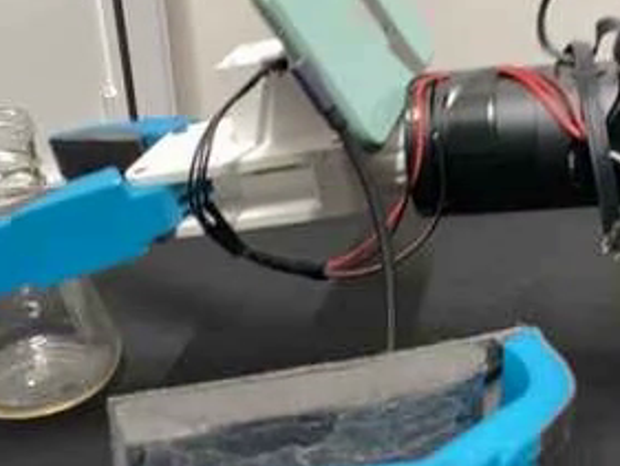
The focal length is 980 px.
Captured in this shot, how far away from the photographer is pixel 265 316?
542mm

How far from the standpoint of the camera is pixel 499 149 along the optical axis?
0.374m

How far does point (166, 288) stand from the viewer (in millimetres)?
579

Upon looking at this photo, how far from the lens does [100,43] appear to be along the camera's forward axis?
0.640 meters

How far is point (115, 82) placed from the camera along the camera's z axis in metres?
0.650

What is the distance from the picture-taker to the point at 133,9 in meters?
0.641
